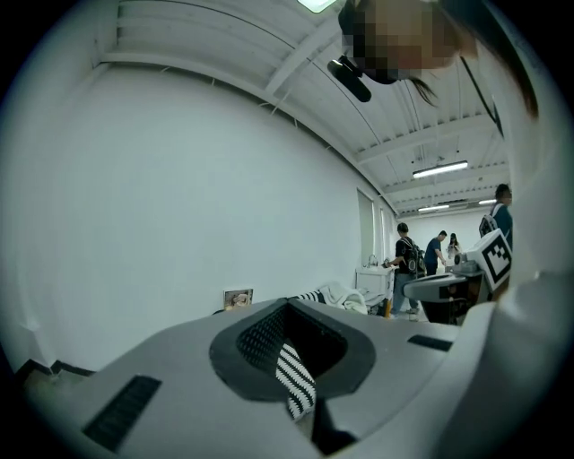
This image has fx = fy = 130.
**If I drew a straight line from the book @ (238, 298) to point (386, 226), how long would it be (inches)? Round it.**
157 inches

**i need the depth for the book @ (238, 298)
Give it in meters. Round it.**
0.90 meters

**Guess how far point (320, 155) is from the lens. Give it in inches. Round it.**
69 inches

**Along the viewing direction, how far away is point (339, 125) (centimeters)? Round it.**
155 centimeters

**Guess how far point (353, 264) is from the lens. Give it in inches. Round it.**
77 inches

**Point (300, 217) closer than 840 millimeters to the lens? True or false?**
false

